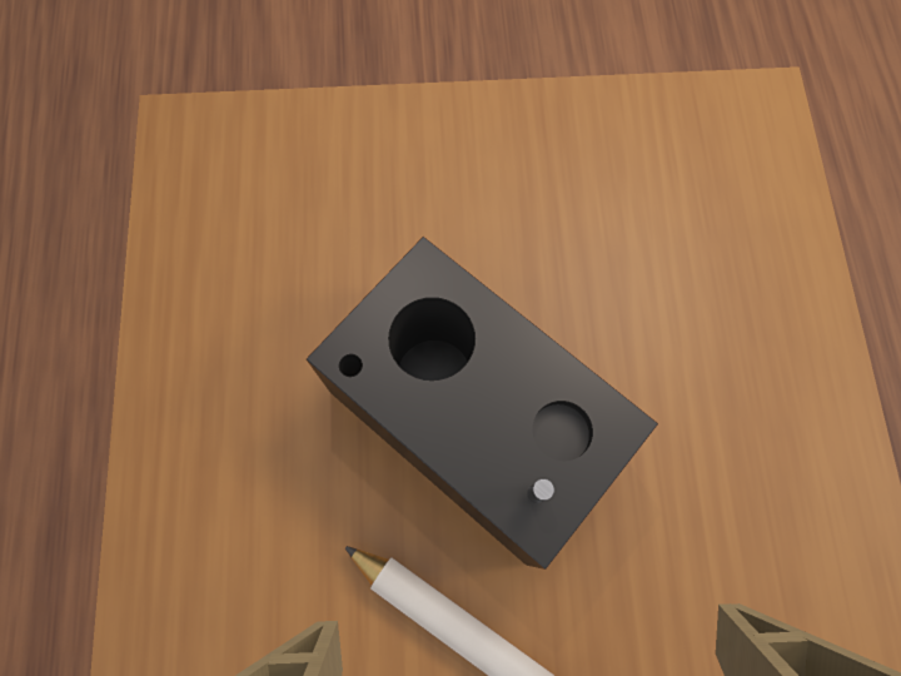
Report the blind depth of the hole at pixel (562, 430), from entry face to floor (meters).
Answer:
0.008 metres
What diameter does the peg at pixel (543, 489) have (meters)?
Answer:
0.007 metres
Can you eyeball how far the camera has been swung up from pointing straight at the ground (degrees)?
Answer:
17°
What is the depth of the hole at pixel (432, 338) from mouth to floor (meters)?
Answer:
0.064 metres
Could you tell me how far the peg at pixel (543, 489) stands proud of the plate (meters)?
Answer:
0.021 metres
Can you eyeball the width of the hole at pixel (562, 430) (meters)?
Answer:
0.025 metres
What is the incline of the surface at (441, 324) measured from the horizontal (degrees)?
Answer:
90°
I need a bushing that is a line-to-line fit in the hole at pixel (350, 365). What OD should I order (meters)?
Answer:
0.010 metres
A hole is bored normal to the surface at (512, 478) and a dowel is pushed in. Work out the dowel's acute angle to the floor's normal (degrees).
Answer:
0°
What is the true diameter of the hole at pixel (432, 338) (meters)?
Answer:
0.037 metres
